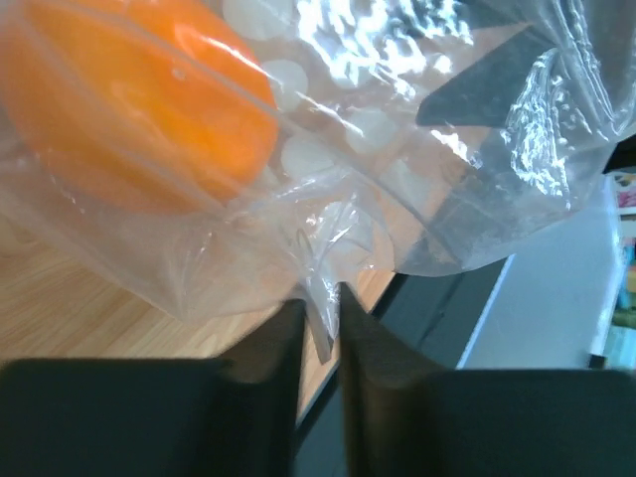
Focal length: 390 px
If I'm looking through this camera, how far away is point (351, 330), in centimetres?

9.8 cm.

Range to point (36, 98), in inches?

It's 5.4 in away.

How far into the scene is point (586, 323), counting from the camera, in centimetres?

That's 66.6 cm.

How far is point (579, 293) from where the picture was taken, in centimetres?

I'd say 62.4 cm.

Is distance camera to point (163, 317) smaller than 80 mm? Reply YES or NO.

NO

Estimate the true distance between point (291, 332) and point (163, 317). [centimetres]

10.4 cm or so.

